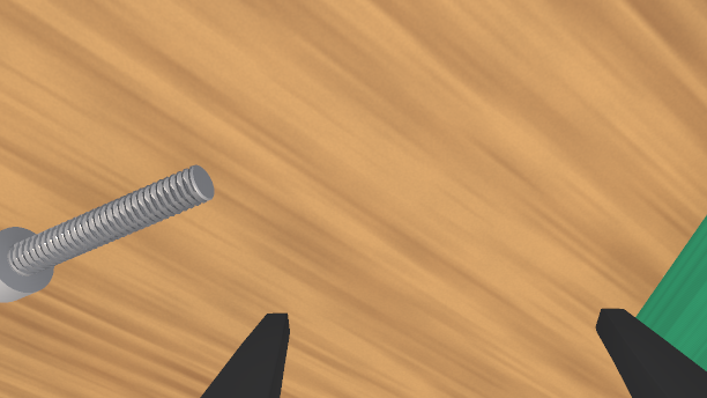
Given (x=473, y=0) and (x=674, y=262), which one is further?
(x=674, y=262)

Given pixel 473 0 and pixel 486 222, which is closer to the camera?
pixel 473 0

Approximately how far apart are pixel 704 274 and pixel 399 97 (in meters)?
0.101

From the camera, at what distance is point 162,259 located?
0.145m

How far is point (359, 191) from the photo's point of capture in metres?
0.134

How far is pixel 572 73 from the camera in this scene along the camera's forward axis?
119mm

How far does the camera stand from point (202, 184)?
0.396 feet

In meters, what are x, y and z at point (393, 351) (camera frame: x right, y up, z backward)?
(0.014, -0.052, -0.164)

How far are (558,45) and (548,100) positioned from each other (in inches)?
0.53

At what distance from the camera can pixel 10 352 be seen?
16.1cm

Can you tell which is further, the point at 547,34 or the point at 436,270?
the point at 436,270

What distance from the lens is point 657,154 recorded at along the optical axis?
0.130 m

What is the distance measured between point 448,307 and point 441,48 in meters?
0.082

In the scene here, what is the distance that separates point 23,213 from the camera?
136 millimetres

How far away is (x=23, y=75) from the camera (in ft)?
0.388

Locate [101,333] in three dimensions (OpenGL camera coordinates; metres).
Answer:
(-0.083, -0.044, -0.158)

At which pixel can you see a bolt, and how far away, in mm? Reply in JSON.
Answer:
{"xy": [87, 233], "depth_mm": 124}
